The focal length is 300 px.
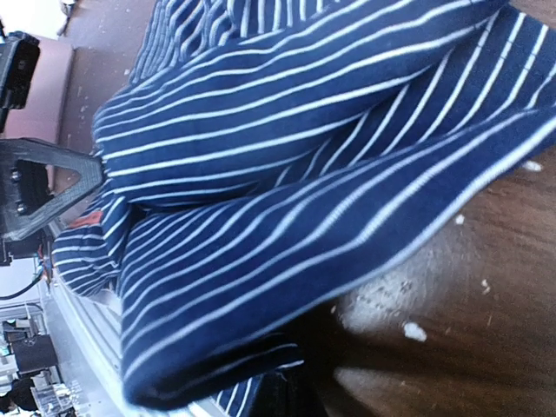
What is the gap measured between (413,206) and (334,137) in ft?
0.10

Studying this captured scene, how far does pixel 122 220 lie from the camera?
4.12 inches

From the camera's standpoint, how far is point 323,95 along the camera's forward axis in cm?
7.1

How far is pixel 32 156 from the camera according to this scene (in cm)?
13.6

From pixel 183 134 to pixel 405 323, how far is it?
3.36 inches

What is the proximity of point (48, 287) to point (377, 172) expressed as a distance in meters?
0.58

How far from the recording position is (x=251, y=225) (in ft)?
0.24

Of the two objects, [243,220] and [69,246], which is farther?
[69,246]

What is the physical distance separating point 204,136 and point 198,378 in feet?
0.22

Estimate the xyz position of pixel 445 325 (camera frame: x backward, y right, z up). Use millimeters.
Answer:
(-66, 43, -31)

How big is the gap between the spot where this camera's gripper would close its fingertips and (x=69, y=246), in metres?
0.12

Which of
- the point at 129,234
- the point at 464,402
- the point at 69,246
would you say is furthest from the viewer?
the point at 69,246

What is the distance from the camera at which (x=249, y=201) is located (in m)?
0.08

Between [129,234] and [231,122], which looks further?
[129,234]

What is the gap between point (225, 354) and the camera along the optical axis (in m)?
0.07

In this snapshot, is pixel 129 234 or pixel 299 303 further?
pixel 129 234

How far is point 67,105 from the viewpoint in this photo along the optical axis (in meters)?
0.29

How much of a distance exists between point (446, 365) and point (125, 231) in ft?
0.39

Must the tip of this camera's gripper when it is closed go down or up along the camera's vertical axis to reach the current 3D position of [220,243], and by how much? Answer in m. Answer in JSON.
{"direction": "up", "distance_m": 0.045}

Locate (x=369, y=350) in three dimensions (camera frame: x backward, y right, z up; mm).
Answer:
(-79, 26, -43)

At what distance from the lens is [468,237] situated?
6.3 cm

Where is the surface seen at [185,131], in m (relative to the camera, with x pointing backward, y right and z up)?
(-0.085, -0.030, 0.023)

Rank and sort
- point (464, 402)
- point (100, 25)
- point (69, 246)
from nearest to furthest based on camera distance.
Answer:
point (464, 402)
point (69, 246)
point (100, 25)

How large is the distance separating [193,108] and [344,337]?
0.09 m

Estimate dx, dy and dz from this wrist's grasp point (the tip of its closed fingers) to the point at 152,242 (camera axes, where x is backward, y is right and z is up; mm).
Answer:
(-1, -45, 43)

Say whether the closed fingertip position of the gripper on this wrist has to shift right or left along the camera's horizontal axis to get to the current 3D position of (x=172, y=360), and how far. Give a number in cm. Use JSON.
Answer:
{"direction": "left", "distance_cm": 2.9}

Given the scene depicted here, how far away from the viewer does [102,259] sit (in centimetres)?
11.9
